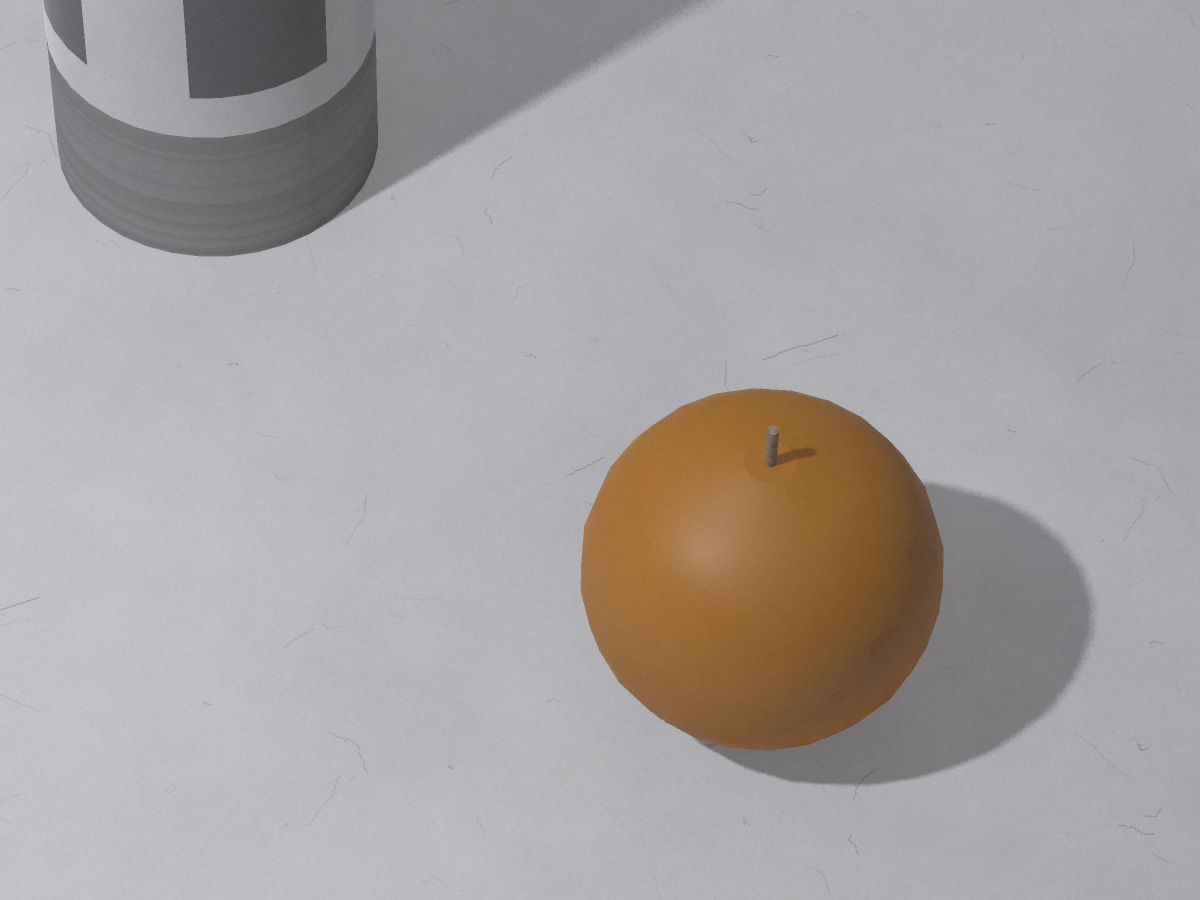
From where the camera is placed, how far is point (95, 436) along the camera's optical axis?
3.280 feet

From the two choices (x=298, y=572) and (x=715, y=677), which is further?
(x=298, y=572)

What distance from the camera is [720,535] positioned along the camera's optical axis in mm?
901

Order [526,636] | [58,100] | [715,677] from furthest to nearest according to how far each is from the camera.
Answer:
[58,100] > [526,636] > [715,677]

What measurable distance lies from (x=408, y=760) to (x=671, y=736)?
0.185 ft

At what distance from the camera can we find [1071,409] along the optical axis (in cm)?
101.1

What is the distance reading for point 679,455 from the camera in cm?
91.4

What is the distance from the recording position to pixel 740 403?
0.924 metres

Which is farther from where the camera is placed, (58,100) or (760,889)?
(58,100)

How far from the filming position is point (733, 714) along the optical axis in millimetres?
912

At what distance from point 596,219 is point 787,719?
0.176m

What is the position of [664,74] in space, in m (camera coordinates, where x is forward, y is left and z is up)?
(1.076, -0.016, 0.091)

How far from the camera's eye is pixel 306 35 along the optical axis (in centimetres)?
99.1

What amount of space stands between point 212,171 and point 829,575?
0.197 metres

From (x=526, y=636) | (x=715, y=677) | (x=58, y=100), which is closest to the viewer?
(x=715, y=677)

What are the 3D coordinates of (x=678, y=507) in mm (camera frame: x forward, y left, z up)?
(906, -16, -12)

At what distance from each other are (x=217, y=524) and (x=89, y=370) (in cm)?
5.4

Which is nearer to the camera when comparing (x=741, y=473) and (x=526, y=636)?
(x=741, y=473)

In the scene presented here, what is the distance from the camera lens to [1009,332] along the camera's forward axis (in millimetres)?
1026

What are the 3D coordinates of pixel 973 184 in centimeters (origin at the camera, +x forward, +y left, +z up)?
(105.5, -8.8, 6.3)

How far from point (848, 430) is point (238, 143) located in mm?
172

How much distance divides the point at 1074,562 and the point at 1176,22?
0.173m

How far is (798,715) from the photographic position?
91.2 cm
